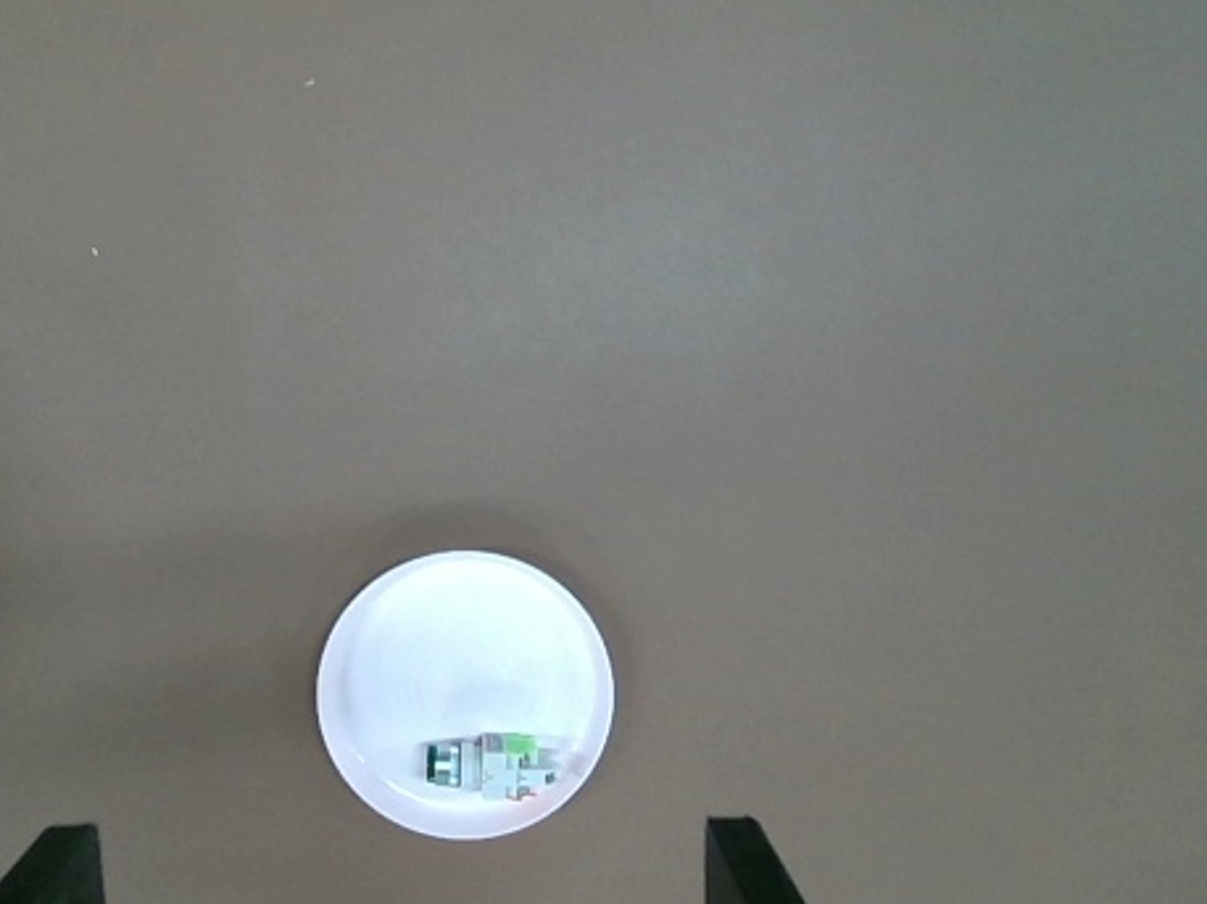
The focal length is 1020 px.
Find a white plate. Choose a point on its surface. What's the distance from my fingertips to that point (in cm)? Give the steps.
Where the fingertips would meet: pixel (405, 839), depth ~ 16.4 cm
White plate: pixel (462, 641), depth ~ 64.4 cm
Forward = object depth - fingertip depth = 64.4 - 16.4 = 48.0 cm
Right of the fingertips ~ 0.4 cm
Down from the fingertips ~ 5.0 cm
Straight-line distance = sqrt(forward**2 + right**2 + down**2) = sqrt(48.0**2 + 0.4**2 + 5.0**2) = 48.3 cm
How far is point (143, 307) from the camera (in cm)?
63.1
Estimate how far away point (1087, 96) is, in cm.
61.8
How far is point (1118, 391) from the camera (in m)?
0.63
